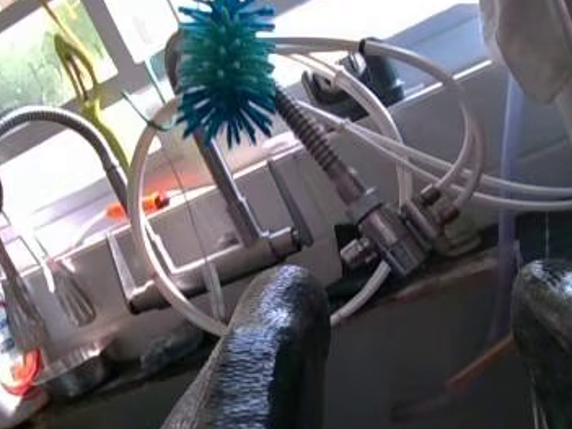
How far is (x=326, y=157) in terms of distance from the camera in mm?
389

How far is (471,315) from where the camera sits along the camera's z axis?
503 millimetres

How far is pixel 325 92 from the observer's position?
1.930 feet

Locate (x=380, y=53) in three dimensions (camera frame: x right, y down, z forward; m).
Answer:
(0.060, -0.103, 0.415)

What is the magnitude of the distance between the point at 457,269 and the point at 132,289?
0.314m

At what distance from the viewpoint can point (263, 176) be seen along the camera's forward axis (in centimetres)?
57.3

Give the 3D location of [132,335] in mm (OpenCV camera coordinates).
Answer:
(-157, 124, 675)

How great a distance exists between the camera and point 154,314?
0.651 metres

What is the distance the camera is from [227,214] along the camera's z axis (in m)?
0.606

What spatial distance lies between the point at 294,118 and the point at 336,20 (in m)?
0.235

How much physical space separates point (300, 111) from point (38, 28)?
1.268 feet

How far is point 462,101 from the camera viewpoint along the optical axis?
398 millimetres

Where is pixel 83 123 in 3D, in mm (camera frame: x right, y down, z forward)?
(-180, -81, 600)

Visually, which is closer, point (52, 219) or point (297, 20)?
point (297, 20)

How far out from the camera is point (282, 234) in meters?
0.553

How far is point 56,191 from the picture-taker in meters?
0.738

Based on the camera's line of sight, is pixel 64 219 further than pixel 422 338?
Yes

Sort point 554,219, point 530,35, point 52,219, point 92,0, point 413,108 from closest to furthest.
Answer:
point 530,35 → point 554,219 → point 413,108 → point 92,0 → point 52,219

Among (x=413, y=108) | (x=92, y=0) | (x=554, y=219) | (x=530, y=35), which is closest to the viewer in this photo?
(x=530, y=35)

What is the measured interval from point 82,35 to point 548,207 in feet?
1.548

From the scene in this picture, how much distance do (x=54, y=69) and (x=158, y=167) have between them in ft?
0.514

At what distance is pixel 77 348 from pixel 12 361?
64 millimetres

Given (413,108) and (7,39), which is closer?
(413,108)
